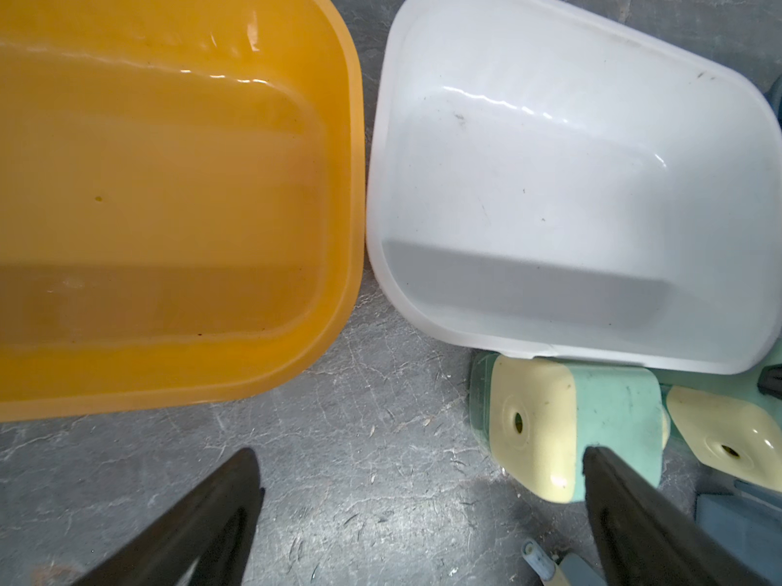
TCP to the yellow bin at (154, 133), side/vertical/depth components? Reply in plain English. Estimate: 13.5 cm to the left, 7.7 cm up and 12.0 cm forward.
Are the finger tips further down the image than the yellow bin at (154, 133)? Yes.
